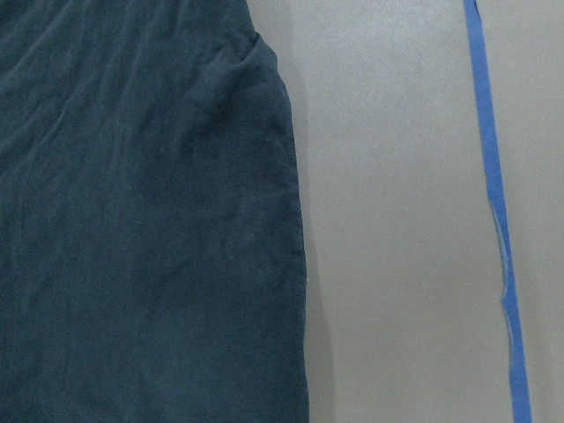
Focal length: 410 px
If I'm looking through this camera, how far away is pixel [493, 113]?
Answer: I'd estimate 260 mm.
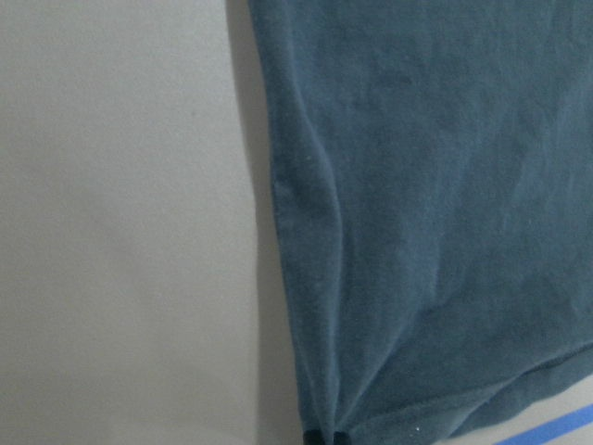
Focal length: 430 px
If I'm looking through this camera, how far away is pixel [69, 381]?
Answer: I'd estimate 133 mm.
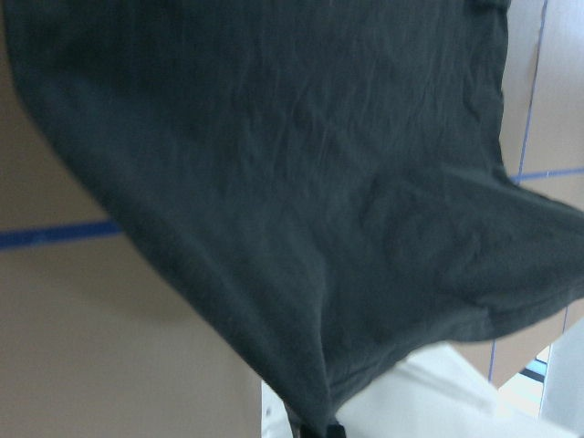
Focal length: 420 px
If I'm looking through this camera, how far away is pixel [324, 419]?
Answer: I'd estimate 160 mm.
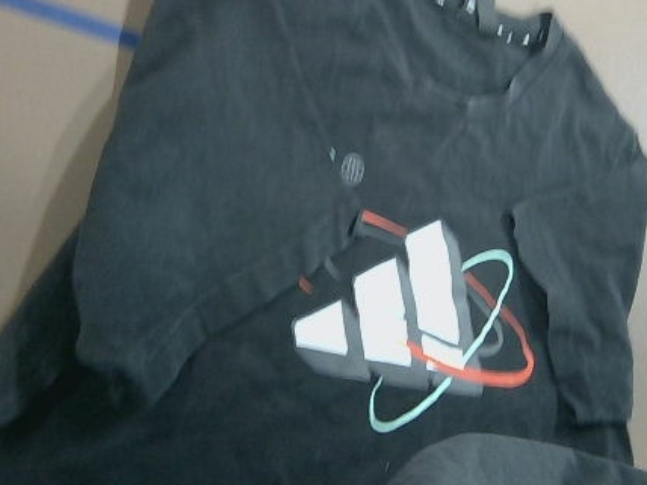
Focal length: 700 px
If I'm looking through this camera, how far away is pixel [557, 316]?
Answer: I'd estimate 556 mm.
